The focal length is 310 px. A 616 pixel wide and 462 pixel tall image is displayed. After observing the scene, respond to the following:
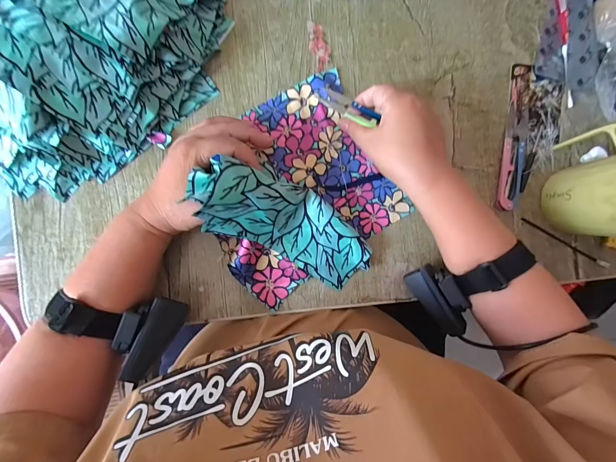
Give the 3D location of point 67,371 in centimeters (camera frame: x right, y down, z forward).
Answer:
(-18.7, 10.9, 24.1)

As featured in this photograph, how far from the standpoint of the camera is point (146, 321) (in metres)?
0.262

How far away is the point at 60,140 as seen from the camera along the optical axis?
0.286 m

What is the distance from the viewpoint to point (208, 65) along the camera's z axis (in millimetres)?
324

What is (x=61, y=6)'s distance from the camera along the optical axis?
0.842ft

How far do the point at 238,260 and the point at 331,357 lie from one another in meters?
0.138

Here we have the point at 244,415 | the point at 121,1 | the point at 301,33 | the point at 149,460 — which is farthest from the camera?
the point at 301,33

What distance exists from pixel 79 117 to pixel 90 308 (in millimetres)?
167

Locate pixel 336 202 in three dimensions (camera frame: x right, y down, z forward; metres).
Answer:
(0.031, -0.031, 0.333)

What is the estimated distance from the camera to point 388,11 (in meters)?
0.338

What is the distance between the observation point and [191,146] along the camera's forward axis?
0.867 feet

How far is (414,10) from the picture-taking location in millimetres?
340

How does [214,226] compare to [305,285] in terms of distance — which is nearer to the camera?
[214,226]

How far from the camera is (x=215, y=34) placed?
32.2cm

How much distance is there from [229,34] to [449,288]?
0.340 metres

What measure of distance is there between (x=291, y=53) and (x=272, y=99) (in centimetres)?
5.4

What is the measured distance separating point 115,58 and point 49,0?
0.195ft

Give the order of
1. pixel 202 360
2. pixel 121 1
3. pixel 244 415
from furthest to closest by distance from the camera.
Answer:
1. pixel 121 1
2. pixel 202 360
3. pixel 244 415

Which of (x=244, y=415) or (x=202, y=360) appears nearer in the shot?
(x=244, y=415)

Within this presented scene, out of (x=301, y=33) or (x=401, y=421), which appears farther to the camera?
(x=301, y=33)

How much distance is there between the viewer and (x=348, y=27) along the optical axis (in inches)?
13.19

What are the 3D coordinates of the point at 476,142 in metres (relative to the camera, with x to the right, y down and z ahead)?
(0.188, -0.099, 0.345)

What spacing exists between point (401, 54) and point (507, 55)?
0.121m
